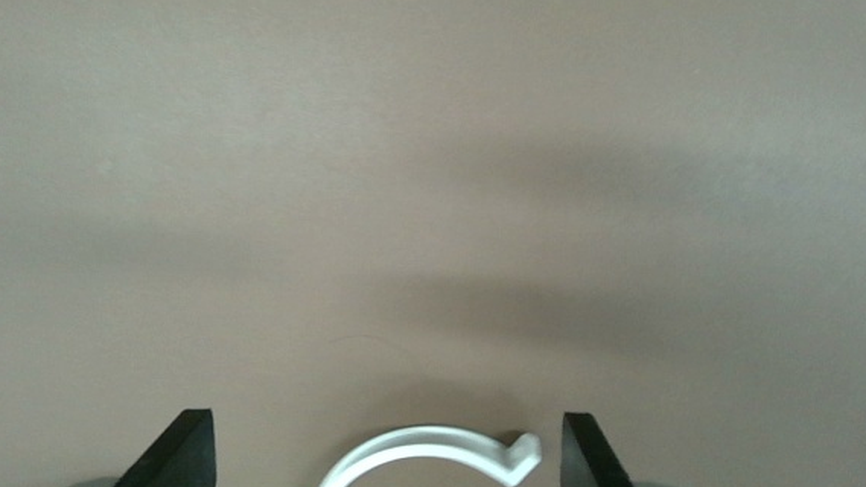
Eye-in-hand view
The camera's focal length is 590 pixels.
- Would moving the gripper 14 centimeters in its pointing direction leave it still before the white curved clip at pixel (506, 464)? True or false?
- True
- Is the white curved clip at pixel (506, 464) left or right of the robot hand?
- Right
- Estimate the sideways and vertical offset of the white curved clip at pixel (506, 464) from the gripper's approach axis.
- 6.0 centimeters right and 10.4 centimeters down
